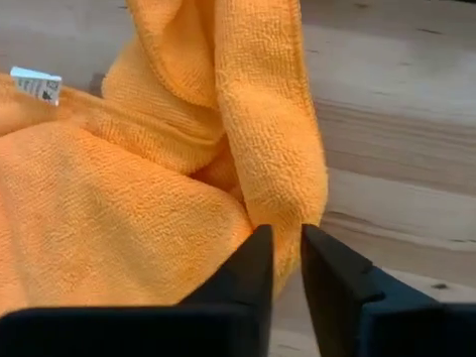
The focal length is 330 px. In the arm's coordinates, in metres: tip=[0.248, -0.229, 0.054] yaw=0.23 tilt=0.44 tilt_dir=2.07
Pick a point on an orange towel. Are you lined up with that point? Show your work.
Orange towel: at (112, 192)
Spot straight below the gripper: (292, 231)
Offset right in the picture ≈ -0.084 m
Offset up in the picture ≈ 0.015 m
Picture right, in the arm's axes = (cos(yaw), sin(yaw)) = (cos(0.23), sin(0.23)) = (0.974, 0.228)
Picture up, in the arm's axes = (-sin(yaw), cos(yaw)) = (-0.228, 0.974)
Move = offset right * picture right + offset up * picture up = -0.084 * (0.974, 0.228) + 0.015 * (-0.228, 0.974) = (-0.085, -0.005) m
Target = tip + move = (0.248, -0.229) + (-0.085, -0.005) = (0.163, -0.234) m
Distance to move = sqrt((-0.085)^2 + (-0.005)^2) = 0.085 m
Lined up (within 0.02 m)? 0.085 >= 0.02, so no
